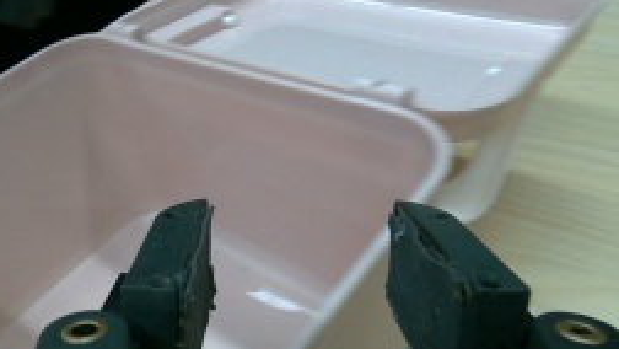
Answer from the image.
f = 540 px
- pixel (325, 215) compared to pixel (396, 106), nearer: pixel (396, 106)
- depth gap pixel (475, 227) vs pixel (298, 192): 7.1 cm
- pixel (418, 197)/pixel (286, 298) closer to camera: pixel (418, 197)
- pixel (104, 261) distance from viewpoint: 31.7 cm
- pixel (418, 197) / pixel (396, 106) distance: 4.9 cm
